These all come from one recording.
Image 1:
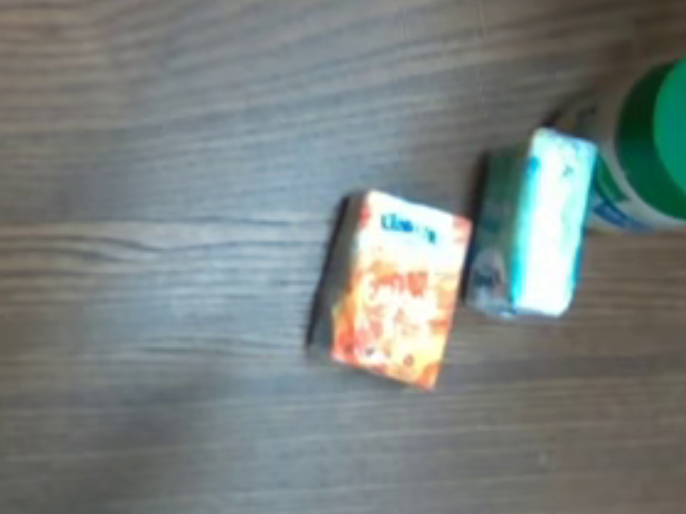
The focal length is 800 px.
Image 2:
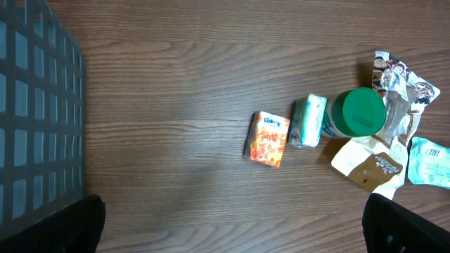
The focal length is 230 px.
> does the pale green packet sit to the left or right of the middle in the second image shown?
right
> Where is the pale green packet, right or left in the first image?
right
